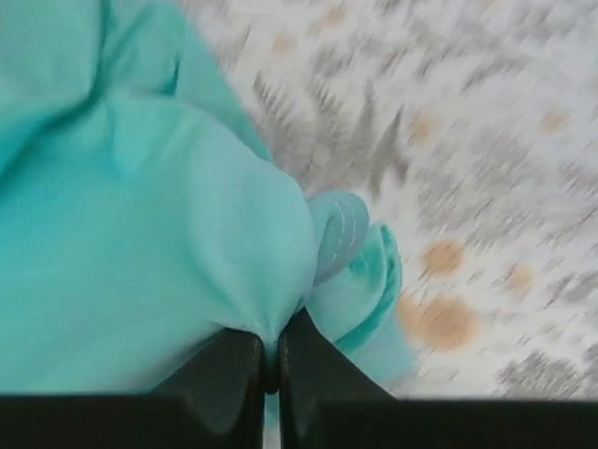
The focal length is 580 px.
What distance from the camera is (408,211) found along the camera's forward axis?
0.352 meters

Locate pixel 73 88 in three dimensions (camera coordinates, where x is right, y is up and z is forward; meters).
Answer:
(-0.139, 0.084, 0.348)

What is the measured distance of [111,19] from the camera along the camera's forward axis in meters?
0.380

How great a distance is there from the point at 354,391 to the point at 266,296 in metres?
0.054

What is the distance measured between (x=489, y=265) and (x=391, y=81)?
12.9 centimetres

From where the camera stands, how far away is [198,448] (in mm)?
42

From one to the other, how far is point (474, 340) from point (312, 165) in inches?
5.60

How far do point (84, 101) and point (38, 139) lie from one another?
0.036 meters

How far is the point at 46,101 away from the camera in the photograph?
342 millimetres

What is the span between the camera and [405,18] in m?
0.373

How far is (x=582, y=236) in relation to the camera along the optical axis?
1.113 ft

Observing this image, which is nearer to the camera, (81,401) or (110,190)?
(81,401)

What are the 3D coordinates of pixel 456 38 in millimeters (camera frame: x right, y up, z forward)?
(100, 118, 367)

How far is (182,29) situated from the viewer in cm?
38.1

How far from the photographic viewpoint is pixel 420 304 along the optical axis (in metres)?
0.342

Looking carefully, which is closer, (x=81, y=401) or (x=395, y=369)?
(x=81, y=401)

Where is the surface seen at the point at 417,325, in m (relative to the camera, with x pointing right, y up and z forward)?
(0.069, -0.059, 0.340)

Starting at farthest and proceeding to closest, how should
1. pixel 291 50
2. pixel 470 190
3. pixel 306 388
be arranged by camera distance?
pixel 291 50
pixel 470 190
pixel 306 388

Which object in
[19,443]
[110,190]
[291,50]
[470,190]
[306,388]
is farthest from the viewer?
[291,50]

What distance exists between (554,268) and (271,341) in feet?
0.915

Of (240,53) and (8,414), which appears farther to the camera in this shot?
(240,53)

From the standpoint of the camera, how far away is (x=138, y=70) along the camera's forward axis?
36.7 cm

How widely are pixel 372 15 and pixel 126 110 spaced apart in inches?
6.68
